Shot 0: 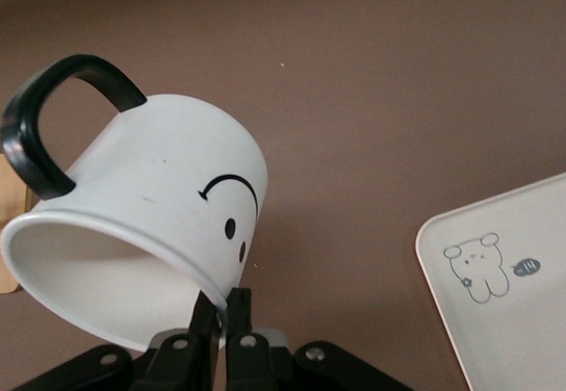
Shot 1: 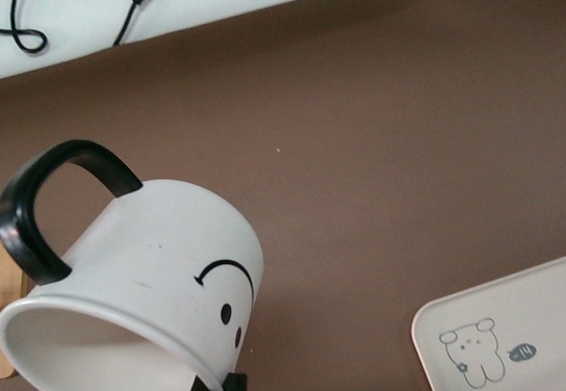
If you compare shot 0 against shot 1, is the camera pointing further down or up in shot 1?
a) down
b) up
b)

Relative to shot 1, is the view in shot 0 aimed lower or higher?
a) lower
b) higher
a)

